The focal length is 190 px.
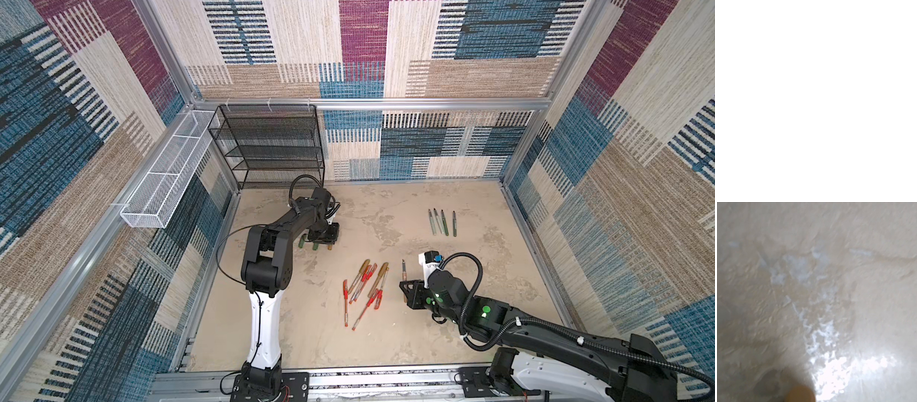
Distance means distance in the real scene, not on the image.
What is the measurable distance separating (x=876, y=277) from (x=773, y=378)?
0.066m

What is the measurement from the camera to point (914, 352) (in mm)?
106

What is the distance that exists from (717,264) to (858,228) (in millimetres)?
59

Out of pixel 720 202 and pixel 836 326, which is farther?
pixel 836 326

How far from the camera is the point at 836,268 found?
83 mm

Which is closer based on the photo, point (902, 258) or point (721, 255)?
point (721, 255)

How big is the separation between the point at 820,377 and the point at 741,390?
3.9 cm

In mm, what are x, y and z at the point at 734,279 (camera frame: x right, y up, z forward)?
(-34, 8, 73)

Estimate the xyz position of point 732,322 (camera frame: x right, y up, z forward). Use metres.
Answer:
(-0.037, -0.008, 0.076)

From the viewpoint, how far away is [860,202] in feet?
0.263

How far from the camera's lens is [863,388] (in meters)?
0.102

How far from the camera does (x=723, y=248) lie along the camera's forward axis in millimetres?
70

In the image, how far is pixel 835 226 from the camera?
80mm

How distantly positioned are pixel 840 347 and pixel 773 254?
52 mm

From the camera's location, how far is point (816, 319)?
3.39 inches

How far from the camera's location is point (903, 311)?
0.098m

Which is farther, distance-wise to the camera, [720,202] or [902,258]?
[902,258]

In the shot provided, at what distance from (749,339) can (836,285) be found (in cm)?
4.5

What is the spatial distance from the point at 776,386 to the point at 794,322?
0.103 feet

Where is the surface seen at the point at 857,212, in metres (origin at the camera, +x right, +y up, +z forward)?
(0.016, 0.035, 0.081)

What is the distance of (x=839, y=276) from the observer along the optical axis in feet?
0.278
